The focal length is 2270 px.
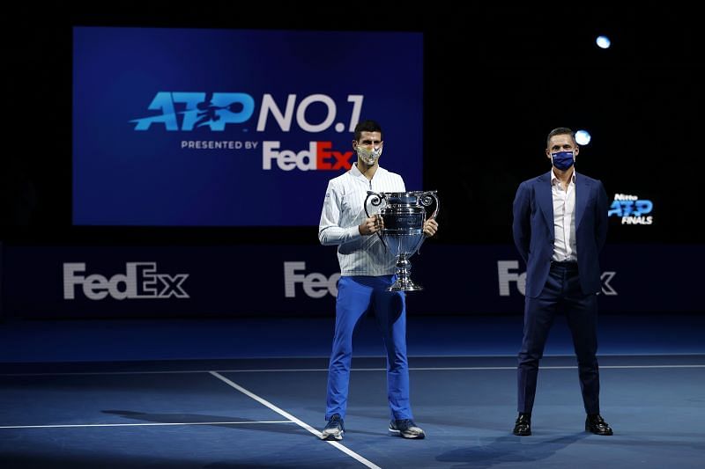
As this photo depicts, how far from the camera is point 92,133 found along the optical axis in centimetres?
3429

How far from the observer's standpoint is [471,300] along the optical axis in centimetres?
3365

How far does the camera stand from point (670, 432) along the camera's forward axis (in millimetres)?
16217

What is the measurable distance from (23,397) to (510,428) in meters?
4.91

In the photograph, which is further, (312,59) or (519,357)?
(312,59)

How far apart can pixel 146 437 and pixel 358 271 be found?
1879 millimetres

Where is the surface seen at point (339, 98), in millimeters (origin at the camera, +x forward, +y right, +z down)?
(34839, -196, -2079)

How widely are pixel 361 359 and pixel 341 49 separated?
1083 centimetres

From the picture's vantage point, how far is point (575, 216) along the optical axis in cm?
1605

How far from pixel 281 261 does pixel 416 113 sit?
141 inches

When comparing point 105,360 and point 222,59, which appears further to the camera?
point 222,59

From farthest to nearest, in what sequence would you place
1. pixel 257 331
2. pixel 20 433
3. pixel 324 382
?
1. pixel 257 331
2. pixel 324 382
3. pixel 20 433

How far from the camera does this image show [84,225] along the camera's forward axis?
1352 inches

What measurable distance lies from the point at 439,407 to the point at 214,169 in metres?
16.7

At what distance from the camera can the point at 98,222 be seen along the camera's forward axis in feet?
112

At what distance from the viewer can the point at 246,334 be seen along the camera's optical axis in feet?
97.0

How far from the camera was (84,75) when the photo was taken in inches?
1340

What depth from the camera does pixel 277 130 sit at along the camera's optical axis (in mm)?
34894

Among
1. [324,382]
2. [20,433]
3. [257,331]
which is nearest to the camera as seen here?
[20,433]

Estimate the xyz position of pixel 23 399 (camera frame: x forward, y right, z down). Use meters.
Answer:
(19.29, -2.79, 1.40)

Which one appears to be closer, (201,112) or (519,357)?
(519,357)

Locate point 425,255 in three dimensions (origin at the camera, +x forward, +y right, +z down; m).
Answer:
(33.04, 1.06, 0.31)

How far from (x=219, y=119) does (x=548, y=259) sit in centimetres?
1895
